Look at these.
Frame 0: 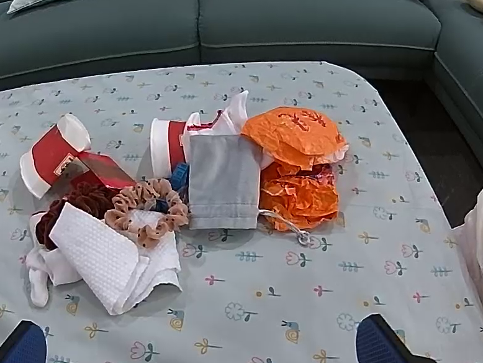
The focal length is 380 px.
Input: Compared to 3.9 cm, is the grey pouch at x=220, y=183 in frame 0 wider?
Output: yes
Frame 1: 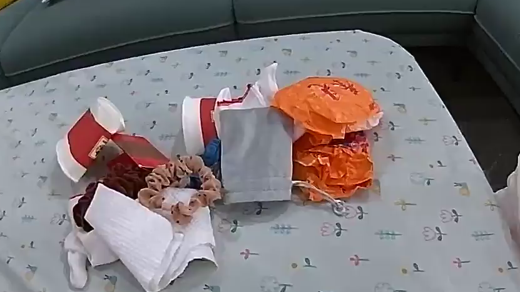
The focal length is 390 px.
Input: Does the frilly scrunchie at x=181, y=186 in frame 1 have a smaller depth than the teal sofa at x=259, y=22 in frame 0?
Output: yes
